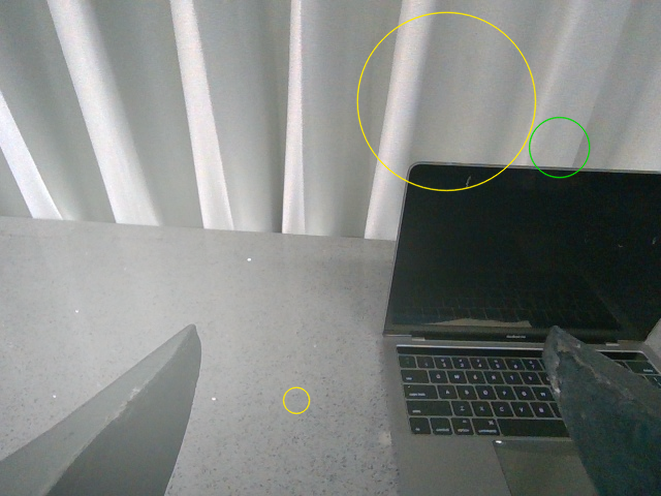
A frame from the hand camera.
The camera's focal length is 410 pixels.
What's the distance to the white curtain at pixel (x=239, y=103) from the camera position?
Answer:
21.3 inches, roughly.
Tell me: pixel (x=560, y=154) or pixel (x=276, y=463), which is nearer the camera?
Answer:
That would be pixel (x=276, y=463).
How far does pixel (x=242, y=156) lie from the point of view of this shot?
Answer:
Estimated at 22.9 inches.
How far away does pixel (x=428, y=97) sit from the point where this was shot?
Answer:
Roughly 21.5 inches.
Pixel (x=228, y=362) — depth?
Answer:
About 16.8 inches.
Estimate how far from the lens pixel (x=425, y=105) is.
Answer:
That's 21.6 inches.
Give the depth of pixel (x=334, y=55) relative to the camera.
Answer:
Close to 20.0 inches.
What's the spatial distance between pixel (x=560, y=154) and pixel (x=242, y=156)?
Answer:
17.5 inches
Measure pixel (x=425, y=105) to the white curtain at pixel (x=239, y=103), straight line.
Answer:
About 9.7 inches apart.
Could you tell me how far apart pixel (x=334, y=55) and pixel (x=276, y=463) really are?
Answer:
approx 17.9 inches
